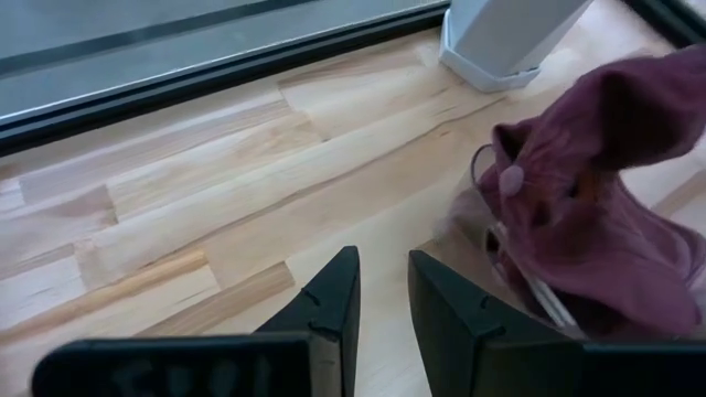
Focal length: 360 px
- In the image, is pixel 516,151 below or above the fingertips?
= above
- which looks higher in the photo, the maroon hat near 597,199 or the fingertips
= the maroon hat near 597,199
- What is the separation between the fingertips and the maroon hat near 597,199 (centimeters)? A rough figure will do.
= 20
